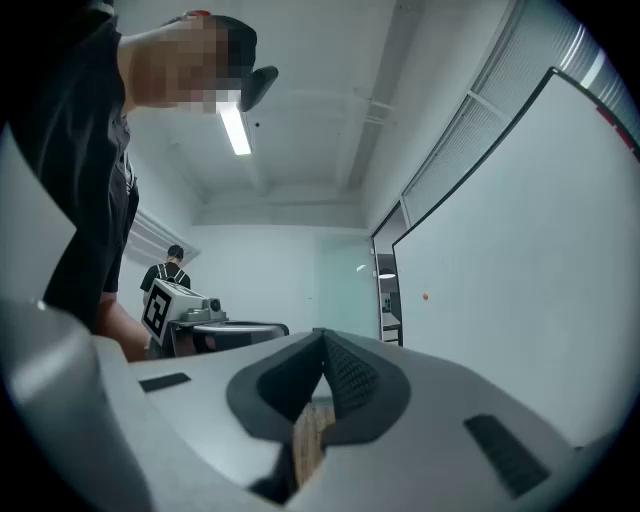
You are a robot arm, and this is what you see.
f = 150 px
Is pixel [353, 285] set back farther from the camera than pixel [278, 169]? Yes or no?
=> No.
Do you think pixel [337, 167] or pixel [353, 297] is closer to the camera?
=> Pixel [353, 297].
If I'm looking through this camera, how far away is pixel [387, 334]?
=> Approximately 2.24m.
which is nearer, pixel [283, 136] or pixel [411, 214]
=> Pixel [411, 214].
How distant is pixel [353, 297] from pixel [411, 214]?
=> Approximately 1.26m.
